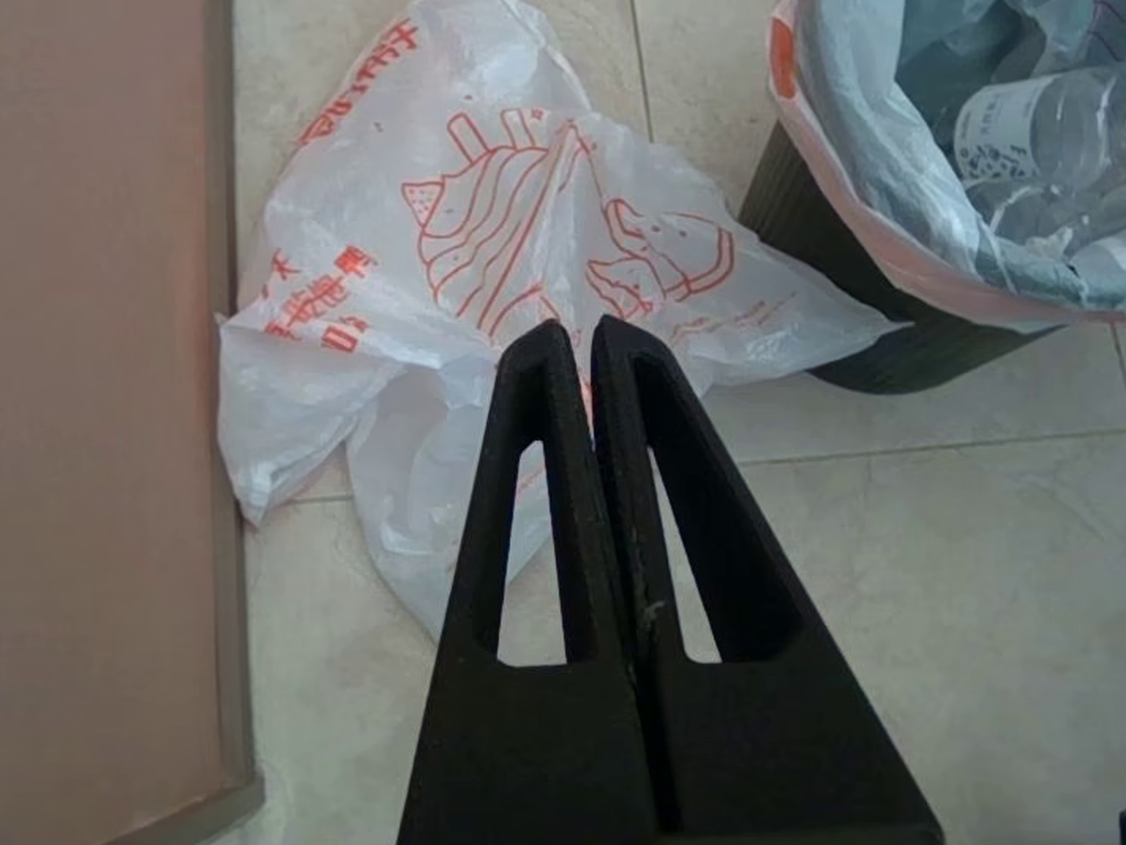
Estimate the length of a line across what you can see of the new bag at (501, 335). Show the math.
Physical span: about 29.6 cm
Edges: (354, 504), (668, 147)
Span in pixels = sqrt((668 - 354)^2 + (504 - 147)^2) = 475 px
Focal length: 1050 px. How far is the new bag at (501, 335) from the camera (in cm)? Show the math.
Depth = focal length * physical span / span in pixels = 1050 * 29.6 / 475 = 65.4 cm
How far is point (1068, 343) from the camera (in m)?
0.719
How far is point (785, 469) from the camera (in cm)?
69.2
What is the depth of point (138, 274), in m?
0.535
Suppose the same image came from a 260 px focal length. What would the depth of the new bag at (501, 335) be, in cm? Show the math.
Depth = focal length * physical span / span in pixels = 260 * 29.6 / 475 = 16.2 cm
